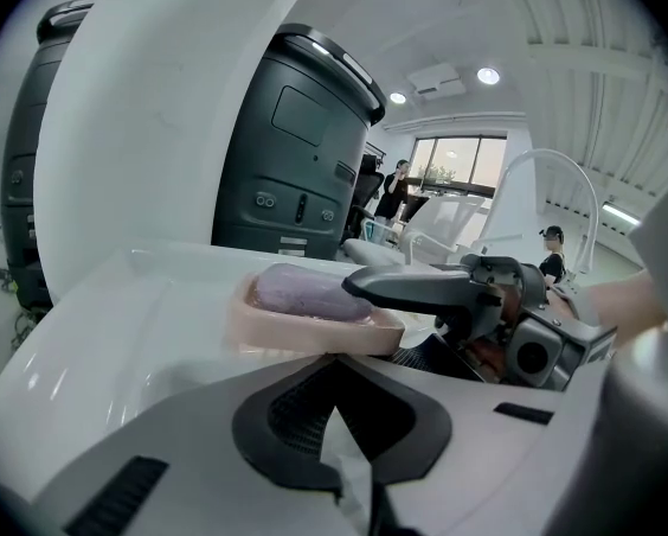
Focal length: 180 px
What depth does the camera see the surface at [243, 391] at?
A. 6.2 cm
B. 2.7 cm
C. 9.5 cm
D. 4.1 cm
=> A
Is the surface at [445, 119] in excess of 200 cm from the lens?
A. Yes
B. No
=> A
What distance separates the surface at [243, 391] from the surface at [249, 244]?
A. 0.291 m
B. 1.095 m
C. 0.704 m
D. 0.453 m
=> D
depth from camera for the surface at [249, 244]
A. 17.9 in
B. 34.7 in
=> A
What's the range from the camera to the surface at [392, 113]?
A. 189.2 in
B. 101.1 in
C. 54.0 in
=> A
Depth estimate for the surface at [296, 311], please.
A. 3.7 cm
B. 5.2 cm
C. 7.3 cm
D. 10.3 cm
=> D
